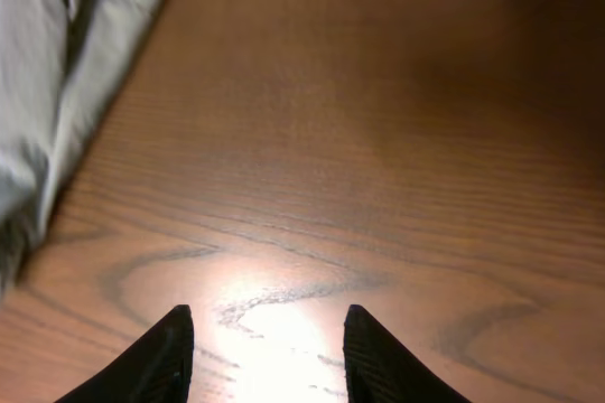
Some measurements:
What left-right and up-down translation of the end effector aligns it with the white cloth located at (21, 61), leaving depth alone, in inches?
7.4 in left and 2.1 in up.

